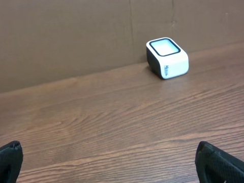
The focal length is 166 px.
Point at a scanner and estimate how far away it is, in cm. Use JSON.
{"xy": [166, 58], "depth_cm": 46.3}
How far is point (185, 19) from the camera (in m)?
0.574
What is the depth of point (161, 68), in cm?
46.7
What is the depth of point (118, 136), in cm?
32.8
